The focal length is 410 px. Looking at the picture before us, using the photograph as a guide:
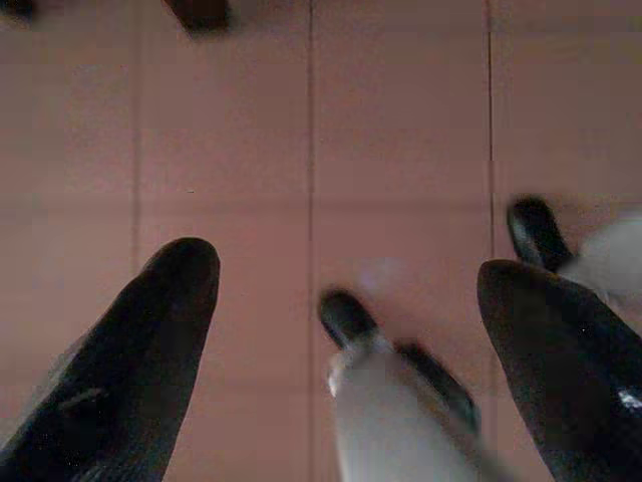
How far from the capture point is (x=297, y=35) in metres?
0.675

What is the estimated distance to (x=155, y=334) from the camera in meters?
0.065

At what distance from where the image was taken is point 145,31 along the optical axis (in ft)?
2.275

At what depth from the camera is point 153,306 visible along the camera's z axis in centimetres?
6.9

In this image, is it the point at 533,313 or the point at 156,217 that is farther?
the point at 156,217

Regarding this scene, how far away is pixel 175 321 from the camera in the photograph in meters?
0.072

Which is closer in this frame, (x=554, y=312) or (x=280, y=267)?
(x=554, y=312)

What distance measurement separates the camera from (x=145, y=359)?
0.204 ft

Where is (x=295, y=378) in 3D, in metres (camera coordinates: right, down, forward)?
(-0.049, 0.231, 0.689)

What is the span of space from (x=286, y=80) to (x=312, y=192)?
0.191 meters

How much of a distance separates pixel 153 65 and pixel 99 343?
29.57 inches

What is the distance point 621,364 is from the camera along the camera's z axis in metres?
0.060

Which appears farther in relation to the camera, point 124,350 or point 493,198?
point 493,198

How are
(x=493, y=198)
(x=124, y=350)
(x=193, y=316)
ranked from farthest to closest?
(x=493, y=198) > (x=193, y=316) > (x=124, y=350)

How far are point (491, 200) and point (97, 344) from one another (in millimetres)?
677

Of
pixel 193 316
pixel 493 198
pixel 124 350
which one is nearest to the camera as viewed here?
pixel 124 350

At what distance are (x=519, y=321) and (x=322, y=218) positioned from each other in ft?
1.972

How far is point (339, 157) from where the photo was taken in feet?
2.214

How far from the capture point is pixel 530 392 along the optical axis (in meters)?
0.080

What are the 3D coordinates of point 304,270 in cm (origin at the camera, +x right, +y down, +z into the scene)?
(-3.4, 4.9, 68.6)

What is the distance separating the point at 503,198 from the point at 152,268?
666 millimetres

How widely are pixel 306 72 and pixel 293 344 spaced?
45.7 centimetres

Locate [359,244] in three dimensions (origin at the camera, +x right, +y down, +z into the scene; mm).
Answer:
(59, 5, 679)
